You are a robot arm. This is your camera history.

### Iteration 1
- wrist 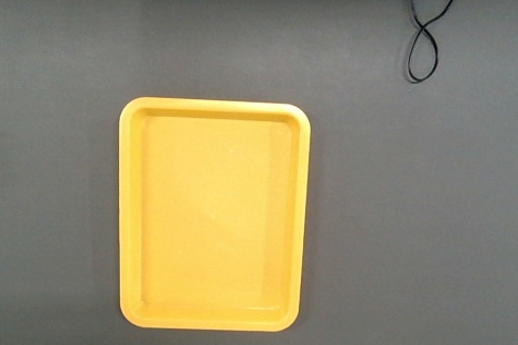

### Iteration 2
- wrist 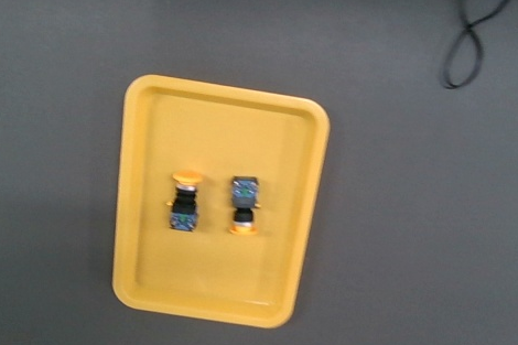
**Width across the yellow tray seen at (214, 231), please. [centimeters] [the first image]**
26.7 cm.

